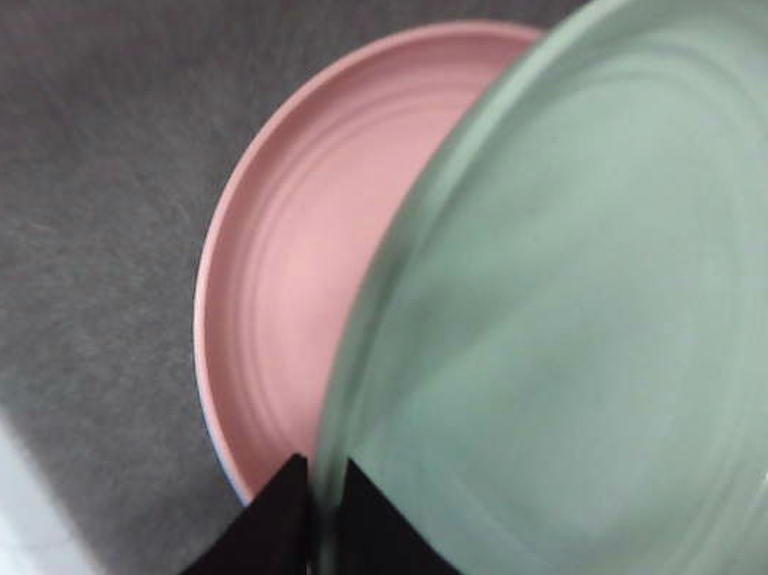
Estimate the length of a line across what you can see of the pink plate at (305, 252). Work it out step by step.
Real span ≈ 14.8 cm
Edges: (209, 432), (427, 26)
Apparent span = √((427 − 209)² + (432 − 26)²) = 461 px
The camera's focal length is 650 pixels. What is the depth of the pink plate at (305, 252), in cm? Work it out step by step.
Distance from the camera = focal length × real span / apparent span = 650 × 14.8 / 461 = 20.9 cm
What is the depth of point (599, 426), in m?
0.169
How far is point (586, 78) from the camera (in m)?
0.133
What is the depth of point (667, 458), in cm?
18.6
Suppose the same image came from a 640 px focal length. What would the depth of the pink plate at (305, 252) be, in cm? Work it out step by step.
Distance from the camera = focal length × real span / apparent span = 640 × 14.8 / 461 = 20.5 cm
